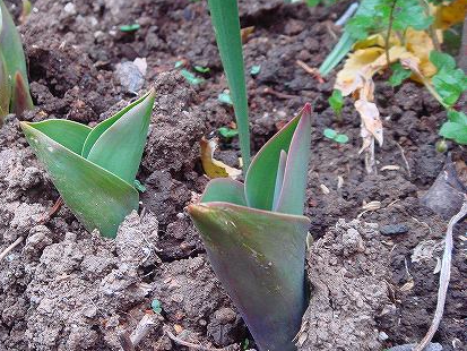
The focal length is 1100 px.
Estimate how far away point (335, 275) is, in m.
0.424
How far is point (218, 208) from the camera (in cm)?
37.4
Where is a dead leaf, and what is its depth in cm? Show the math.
Pixel: (370, 121)
Opposite edges: (362, 99), (380, 145)
Size in the image = sqrt((380 - 362)^2 + (145 - 99)^2) = 49 px
Actual size: about 2.4 cm
Distance = focal length * actual size / size in the image = 1100 * 2.4 / 49 = 53.9 cm
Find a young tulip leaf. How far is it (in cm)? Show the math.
Pixel: (262, 237)
Opposite edges: (260, 350), (305, 105)
Size in the image = sqrt((305 - 260)^2 + (350 - 105)^2) = 249 px
Actual size: about 9.0 cm
Distance = focal length * actual size / size in the image = 1100 * 9.0 / 249 = 39.8 cm
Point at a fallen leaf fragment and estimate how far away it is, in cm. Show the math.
Pixel: (214, 163)
Opposite edges: (200, 139), (230, 177)
Size in the image = sqrt((230 - 200)^2 + (177 - 139)^2) = 48 px
Actual size: about 2.2 cm
Distance = focal length * actual size / size in the image = 1100 * 2.2 / 48 = 50.4 cm
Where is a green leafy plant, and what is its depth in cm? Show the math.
Pixel: (95, 162)
Opposite edges: (92, 230), (98, 123)
Size in the image = sqrt((98 - 92)^2 + (230 - 123)^2) = 107 px
Actual size: about 4.4 cm
Distance = focal length * actual size / size in the image = 1100 * 4.4 / 107 = 45.2 cm
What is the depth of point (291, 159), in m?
0.388
